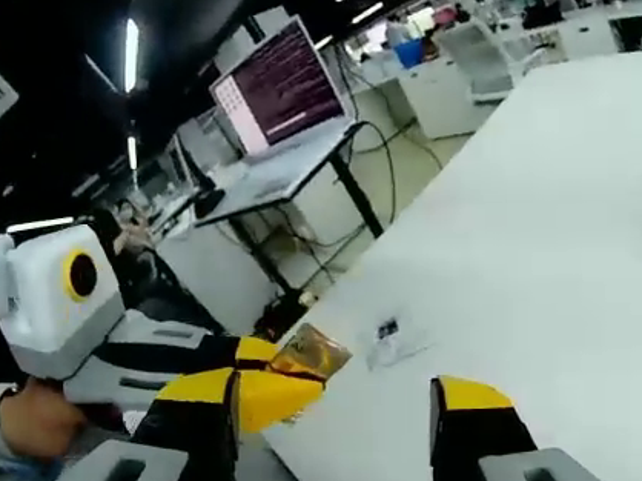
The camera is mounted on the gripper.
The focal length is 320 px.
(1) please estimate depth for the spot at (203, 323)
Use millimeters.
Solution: 1954 millimeters
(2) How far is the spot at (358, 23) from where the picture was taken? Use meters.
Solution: 4.725 meters
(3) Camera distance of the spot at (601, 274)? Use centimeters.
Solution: 20.0 centimeters
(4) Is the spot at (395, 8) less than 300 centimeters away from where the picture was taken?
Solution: no
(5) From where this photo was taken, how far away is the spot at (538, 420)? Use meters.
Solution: 0.153 meters
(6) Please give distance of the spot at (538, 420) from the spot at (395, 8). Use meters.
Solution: 6.115 meters
